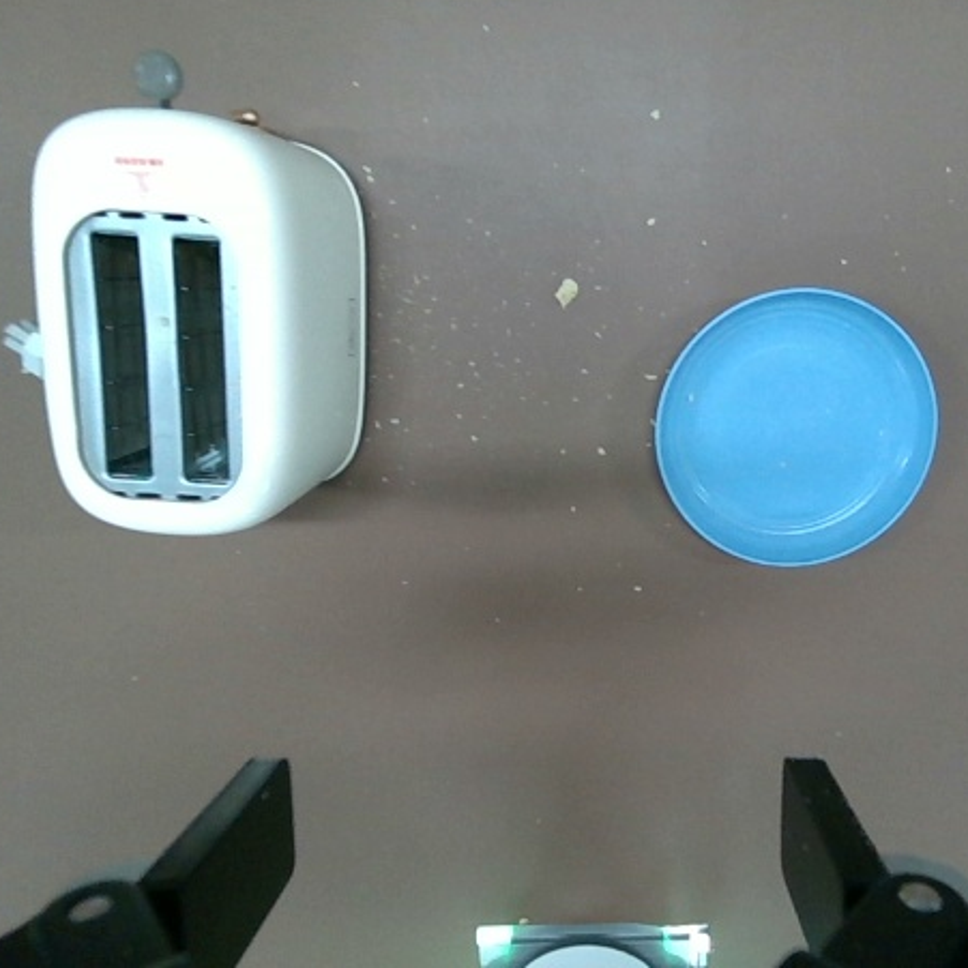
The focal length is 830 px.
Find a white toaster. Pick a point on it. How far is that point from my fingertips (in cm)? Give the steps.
Where the fingertips would meet: at (540, 776), depth ≈ 16.4 cm
White toaster: at (202, 247), depth ≈ 44.3 cm
Ahead = object depth − fingertip depth = 44.3 − 16.4 = 27.9 cm
Right of the fingertips ≈ -19.9 cm
Down from the fingertips ≈ -17.7 cm
Straight-line distance = √(ahead² + right² + down²) = √(27.9² + (-19.9)² + (-17.7)²) = 38.6 cm
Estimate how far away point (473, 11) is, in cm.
54.1
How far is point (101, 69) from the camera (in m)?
0.548
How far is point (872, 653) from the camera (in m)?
0.646
